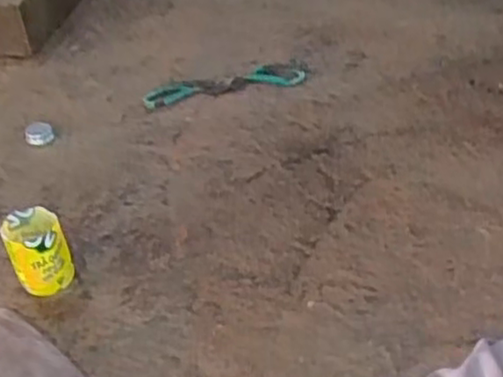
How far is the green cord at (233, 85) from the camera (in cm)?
113.3
